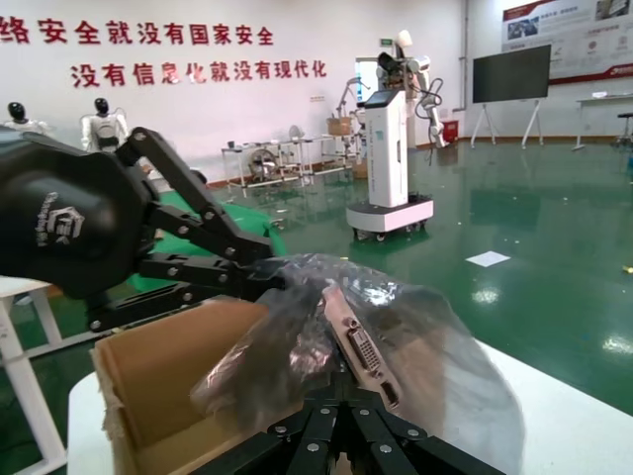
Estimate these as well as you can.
Query: How far off is the bag located at (416, 347) from whoever took this picture?
Result: 0.17 meters
Query: How far off is the point at (337, 235) from whoever took this picture?
Result: 3.47 meters
Query: How far off is the point at (185, 221) from whoever took this picture?
Result: 0.21 meters
Query: How far off is the point at (462, 280) from whoever took this picture?
Result: 2.43 meters
Query: How far off is the point at (146, 244) from whoever took this picture?
Result: 0.21 meters
Query: How far off is the point at (156, 423) from whoever took this picture?
Result: 0.51 meters
